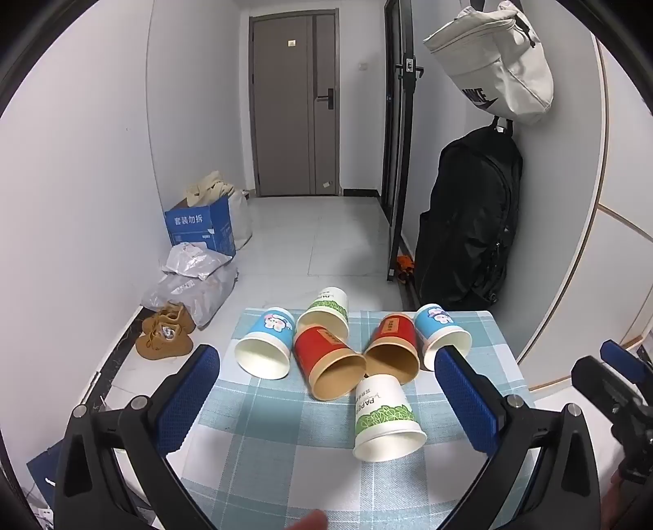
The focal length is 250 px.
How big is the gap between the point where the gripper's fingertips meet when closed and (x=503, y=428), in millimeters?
96

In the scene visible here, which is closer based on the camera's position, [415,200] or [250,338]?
[250,338]

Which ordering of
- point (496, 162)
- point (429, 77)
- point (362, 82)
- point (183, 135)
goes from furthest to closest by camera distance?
point (362, 82)
point (183, 135)
point (429, 77)
point (496, 162)

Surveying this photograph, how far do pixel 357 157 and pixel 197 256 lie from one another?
1.720 meters

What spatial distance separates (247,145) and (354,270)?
1.660m

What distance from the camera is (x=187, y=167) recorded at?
1210 mm

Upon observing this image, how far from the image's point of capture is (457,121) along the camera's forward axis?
24.84 inches

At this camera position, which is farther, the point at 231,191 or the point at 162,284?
the point at 231,191

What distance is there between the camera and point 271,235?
64.23 inches

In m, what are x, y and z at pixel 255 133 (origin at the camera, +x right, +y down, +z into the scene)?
(-0.661, -1.365, 1.998)

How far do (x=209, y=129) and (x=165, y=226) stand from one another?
0.833 m

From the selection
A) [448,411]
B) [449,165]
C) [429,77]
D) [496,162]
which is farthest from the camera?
[429,77]

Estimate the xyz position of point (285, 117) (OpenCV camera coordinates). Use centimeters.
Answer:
(-36.5, -146.8, 191.8)

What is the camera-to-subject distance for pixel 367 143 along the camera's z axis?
2.035m

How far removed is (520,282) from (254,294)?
3.349ft

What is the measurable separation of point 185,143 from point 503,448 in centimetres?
162.6

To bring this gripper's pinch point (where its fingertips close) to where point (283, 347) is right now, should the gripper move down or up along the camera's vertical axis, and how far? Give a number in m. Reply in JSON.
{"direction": "down", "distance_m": 0.044}

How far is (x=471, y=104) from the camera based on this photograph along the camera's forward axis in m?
0.519

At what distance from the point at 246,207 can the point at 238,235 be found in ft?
0.586

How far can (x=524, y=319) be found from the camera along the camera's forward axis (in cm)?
40.0

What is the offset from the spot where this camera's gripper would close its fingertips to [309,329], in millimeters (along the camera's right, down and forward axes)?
(-21, 27, 179)

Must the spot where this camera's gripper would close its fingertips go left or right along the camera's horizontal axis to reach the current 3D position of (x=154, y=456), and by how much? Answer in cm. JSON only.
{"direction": "left", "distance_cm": 4.4}

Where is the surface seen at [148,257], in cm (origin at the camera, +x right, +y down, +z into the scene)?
(-81.3, -10.1, 94.5)

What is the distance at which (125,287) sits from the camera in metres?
0.799

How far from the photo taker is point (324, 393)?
0.280 meters

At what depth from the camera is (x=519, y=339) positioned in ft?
1.341

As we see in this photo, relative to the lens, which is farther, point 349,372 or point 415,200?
point 415,200
